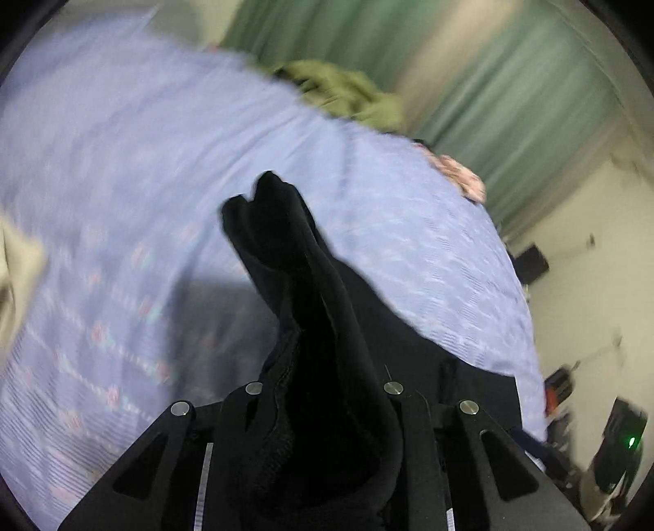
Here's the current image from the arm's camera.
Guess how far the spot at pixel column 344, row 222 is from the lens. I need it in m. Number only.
0.405
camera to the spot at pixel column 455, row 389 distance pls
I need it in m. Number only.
0.313
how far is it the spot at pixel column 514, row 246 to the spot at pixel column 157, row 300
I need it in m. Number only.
2.843
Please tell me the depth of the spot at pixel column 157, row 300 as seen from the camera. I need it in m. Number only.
0.221
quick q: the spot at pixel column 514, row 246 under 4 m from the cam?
yes
